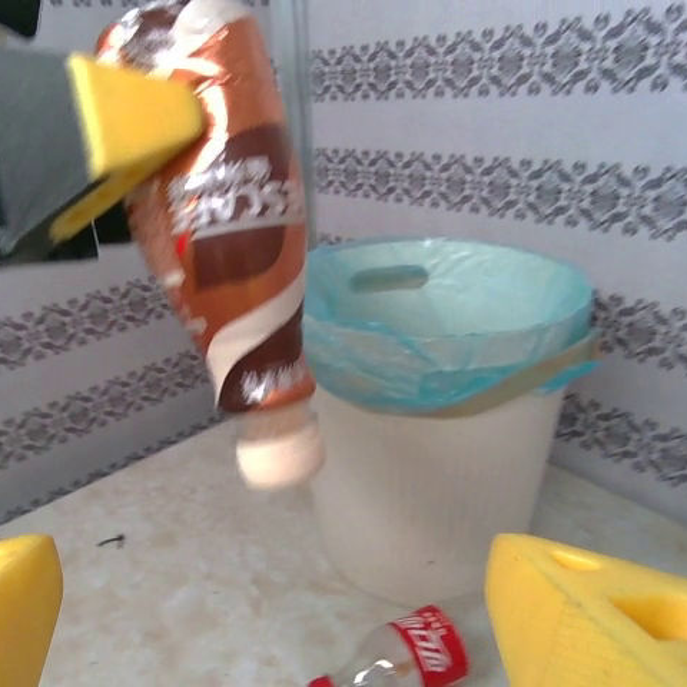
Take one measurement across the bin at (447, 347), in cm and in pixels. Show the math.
True size ≈ 35.9 cm
Edges: (445, 239), (461, 592)
Size in the image = √((461 − 445)² + (592 − 239)²) = 353 px
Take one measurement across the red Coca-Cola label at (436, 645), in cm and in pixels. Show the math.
True size ≈ 4.2 cm
Edges: (413, 658), (458, 634)
Size in the image = √((458 − 413)² + (658 − 634)²) = 51 px
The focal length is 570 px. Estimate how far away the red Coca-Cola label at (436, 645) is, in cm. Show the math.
Distance from the camera = focal length × true size ÷ size in the image = 570 × 4.2 ÷ 51 = 46.9 cm
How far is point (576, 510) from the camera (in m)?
0.65
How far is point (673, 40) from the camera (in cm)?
49.6
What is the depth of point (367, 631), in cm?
52.8
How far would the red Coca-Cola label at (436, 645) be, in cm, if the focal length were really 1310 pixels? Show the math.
Distance from the camera = focal length × true size ÷ size in the image = 1310 × 4.2 ÷ 51 = 107.9 cm
